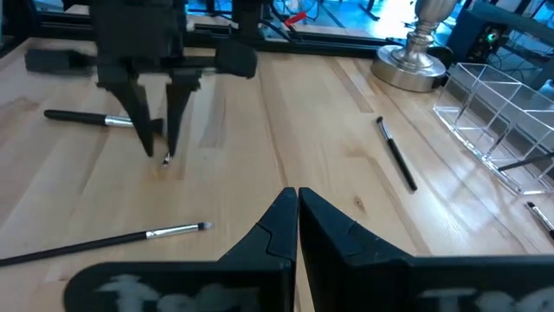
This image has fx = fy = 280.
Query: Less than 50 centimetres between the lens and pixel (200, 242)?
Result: yep
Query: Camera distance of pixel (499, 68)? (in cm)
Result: Depth: 296.6 centimetres.
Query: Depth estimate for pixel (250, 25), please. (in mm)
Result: Roughly 515 millimetres from the viewpoint.
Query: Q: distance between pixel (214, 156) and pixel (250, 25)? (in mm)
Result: approx 316 millimetres
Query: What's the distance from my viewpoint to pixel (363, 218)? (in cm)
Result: About 27.0 centimetres.
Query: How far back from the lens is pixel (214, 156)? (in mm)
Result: It's about 308 millimetres away.
